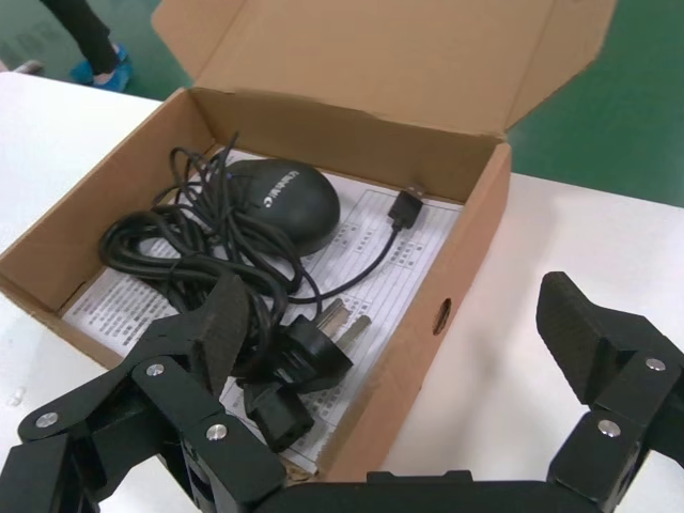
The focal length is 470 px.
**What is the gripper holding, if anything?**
Nothing, its jaws are apart

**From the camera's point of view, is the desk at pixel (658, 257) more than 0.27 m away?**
No

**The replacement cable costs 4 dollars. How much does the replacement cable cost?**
4 dollars

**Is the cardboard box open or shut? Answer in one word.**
Open

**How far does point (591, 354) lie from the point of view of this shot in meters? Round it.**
0.11

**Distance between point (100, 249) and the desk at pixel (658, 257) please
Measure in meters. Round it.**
0.30

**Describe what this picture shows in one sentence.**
A black robot gripper is in front of an open cardboard box on a white table, with a black computer mouse, coiled black cables, a plug and a printed sheet of paper inside the box.

